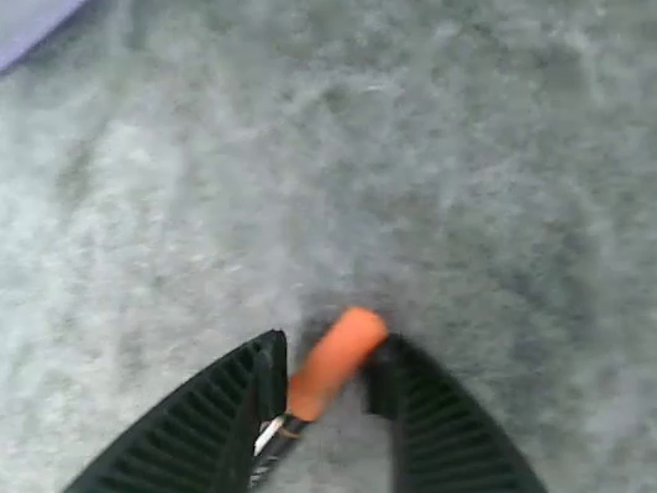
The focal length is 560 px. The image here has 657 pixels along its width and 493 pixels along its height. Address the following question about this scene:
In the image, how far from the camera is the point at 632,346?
0.109 metres

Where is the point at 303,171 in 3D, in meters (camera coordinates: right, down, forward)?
(-0.006, -0.017, 0.125)

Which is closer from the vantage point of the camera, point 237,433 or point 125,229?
point 237,433

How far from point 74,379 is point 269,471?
2.17 inches

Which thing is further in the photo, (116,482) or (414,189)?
(414,189)

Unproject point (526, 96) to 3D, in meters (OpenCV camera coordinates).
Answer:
(0.040, -0.030, 0.114)

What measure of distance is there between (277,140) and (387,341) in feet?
0.168

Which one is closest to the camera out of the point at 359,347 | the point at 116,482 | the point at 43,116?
the point at 116,482

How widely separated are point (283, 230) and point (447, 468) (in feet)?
0.203

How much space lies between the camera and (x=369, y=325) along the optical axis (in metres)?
0.117

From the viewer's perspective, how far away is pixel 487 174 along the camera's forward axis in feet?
0.379

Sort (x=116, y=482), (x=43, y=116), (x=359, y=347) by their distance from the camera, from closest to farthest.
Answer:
(x=116, y=482) → (x=359, y=347) → (x=43, y=116)

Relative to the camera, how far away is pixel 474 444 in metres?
0.092

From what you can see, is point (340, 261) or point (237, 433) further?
point (340, 261)

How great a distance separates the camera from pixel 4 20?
14.6cm

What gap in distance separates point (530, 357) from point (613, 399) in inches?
0.68

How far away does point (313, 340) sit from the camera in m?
0.124

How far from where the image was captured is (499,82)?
0.115 meters

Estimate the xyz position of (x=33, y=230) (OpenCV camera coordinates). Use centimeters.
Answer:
(-7.5, -0.4, 14.3)

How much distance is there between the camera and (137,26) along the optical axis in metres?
0.136

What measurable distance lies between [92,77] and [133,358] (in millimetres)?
70

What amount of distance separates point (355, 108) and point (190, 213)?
0.045m

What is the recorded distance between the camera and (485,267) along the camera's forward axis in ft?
0.378
